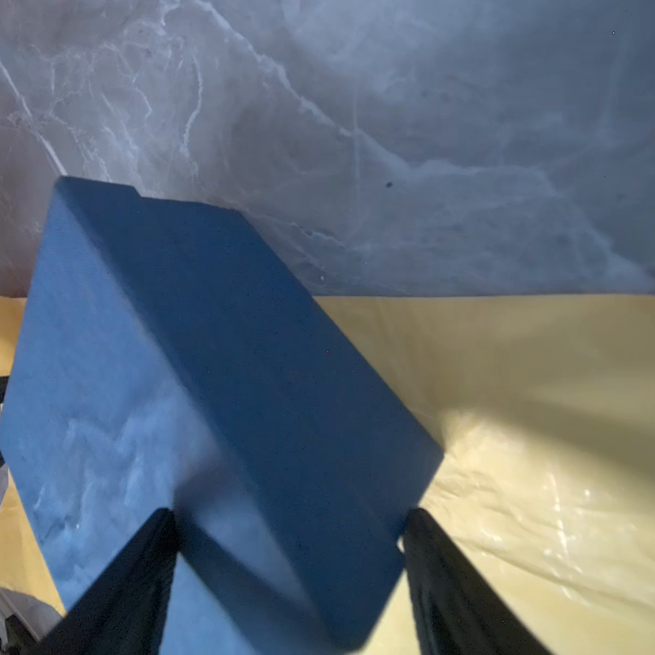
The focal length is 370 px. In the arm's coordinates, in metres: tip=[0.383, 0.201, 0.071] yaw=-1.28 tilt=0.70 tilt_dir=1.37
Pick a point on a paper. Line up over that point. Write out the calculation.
Paper: at (626, 419)
Where the gripper would land: (285, 526)
Offset right in the image ≈ 0.069 m
Offset up in the image ≈ 0.024 m
Image right, in the arm's axes = (cos(yaw), sin(yaw)) = (cos(-1.28), sin(-1.28)) = (0.287, -0.958)
Image up, in the arm's axes = (-sin(yaw), cos(yaw)) = (0.958, 0.287)
Move = offset right × image right + offset up × image up = 0.069 × (0.287, -0.958) + 0.024 × (0.958, 0.287) = (0.043, -0.059) m
New position = tip + move = (0.383, 0.201) + (0.043, -0.059) = (0.426, 0.142) m
Length of the move = √(0.043² + (-0.059)²) = 0.073 m
Lined up already (within 0.02 m)? 0.073 ≥ 0.02, so no
